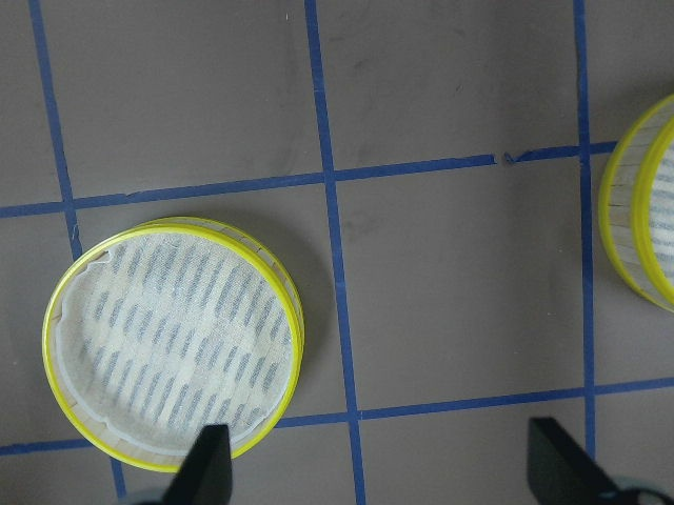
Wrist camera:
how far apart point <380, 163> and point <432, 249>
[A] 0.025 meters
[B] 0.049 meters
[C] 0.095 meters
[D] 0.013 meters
C
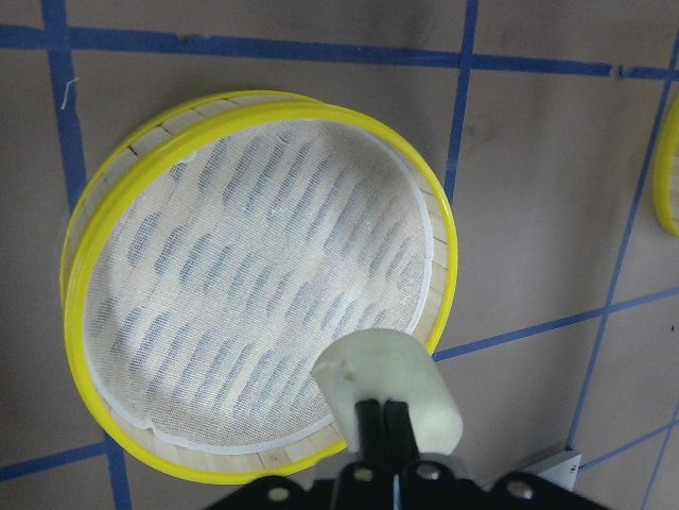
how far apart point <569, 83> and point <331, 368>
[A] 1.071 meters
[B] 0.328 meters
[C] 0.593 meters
B
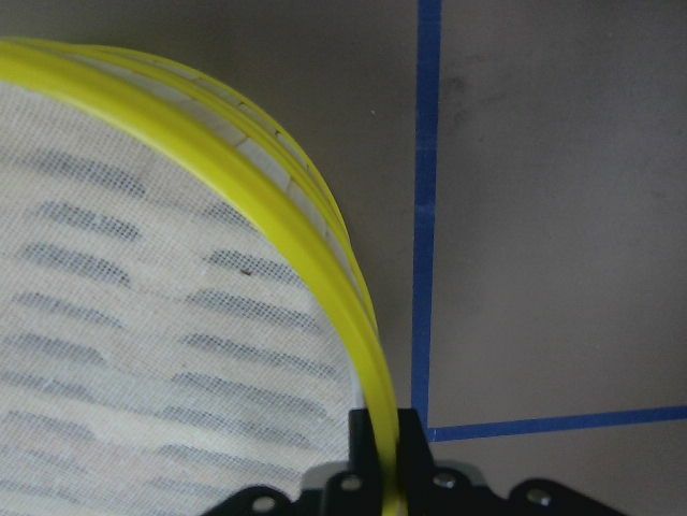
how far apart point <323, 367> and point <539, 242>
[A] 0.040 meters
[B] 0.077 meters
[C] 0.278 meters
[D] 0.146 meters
D
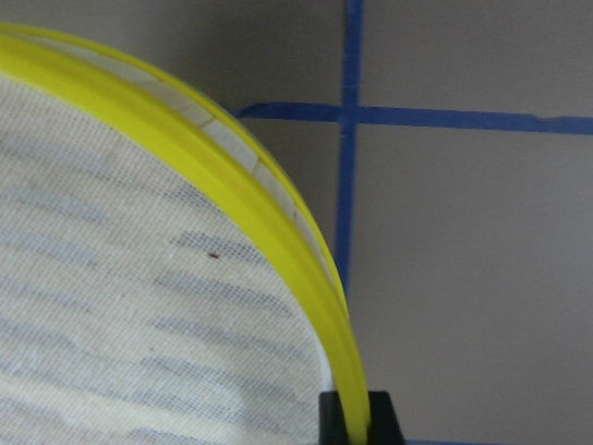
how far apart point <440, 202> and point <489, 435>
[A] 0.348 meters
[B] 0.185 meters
B
